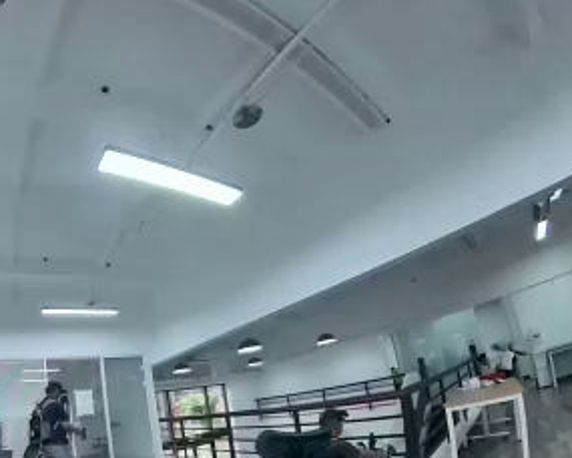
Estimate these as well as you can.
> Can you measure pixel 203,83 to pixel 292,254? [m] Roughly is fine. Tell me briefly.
The Euclidean distance from pixel 203,83 to pixel 292,254 measures 2.09m.
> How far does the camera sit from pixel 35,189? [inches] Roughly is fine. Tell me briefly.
Pixel 35,189 appears at a camera distance of 104in.
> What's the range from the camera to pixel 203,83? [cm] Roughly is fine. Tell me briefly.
Seen from the camera, pixel 203,83 lies at a depth of 264cm.
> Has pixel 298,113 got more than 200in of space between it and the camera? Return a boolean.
false
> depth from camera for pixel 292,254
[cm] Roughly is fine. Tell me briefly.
The distance between the lens and pixel 292,254 is 383cm.
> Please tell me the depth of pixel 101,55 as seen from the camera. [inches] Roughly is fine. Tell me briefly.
From where the picture was taken, pixel 101,55 is about 81in away.
